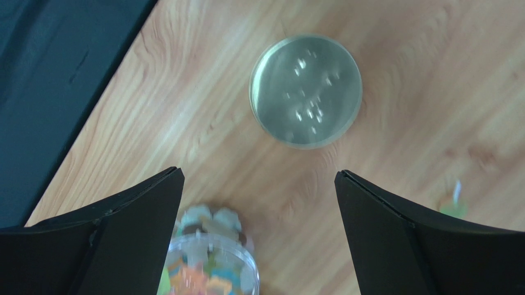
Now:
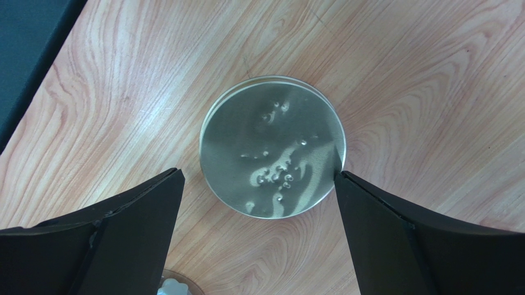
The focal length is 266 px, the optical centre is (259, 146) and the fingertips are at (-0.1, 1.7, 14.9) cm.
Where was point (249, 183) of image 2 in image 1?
[289, 116]
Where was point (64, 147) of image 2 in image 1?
[144, 97]
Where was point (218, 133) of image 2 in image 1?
[264, 78]
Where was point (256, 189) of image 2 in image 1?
[294, 121]
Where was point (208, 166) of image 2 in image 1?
[258, 103]
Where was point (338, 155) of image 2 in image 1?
[355, 93]
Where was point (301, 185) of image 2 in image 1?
[329, 116]
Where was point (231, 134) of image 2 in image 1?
[273, 78]
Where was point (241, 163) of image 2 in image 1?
[282, 101]
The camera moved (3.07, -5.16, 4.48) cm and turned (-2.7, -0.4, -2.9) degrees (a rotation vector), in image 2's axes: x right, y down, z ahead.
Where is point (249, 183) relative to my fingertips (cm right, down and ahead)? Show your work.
Same point in image 1: (289, 116)
Lens distortion: small
With the camera's turn undone = (289, 116) rotated by (2.7, 0.4, 2.9) degrees = (293, 105)
Disparity in y = 105 − 183 = -78 px
Pixels from centre = 105 − 146 = -41 px
Depth = (focal length × move down − pixels from centre × move ahead) / disparity = (266 × (-5.16) − (-41) × 4.48) / (-78) = (-1372.56 − (-183.68)) / (-78) = -1188.88 / (-78) = 15.2 cm
Right of the camera = (x − centre x) × depth / focal length = (249 − 259) × 15.2 / 266 = -0.6 cm
Down from the camera = (y − centre y) × depth / focal length = (183 − 146) × 15.2 / 266 = 2.1 cm
Offset = (right, down, depth) − fingertips = (-0.6, 2.1, 15.2) − (-0.1, 1.7, 14.9) = (-0.5, 0.4, 0.3) cm
Would closing now pinch that exact spot? yes
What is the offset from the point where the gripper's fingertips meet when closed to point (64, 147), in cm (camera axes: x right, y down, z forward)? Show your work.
Same point in image 1: (144, 97)
Lens distortion: small
With the camera's turn undone = (144, 97) rotated by (2.7, 0.4, 2.9) degrees = (148, 78)
Disparity in x = 148 − 64 = 84 px
Pixels from centre = 148 − 259 = -111 px
Depth = (focal length × move right − pixels from centre × move ahead) / disparity = (266 × 3.07 − (-111) × 4.48) / 84 = (816.62 − (-497.28)) / 84 = 1313.9 / 84 = 15.6 cm
Right of the camera ≈ -11.6 cm
Down from the camera ≈ 0.1 cm
Offset = (right, down, depth) − fingertips = (-11.6, 0.1, 15.6) − (-0.1, 1.7, 14.9) = (-11.5, -1.6, 0.7) cm
Would closing now pinch that exact spot? no
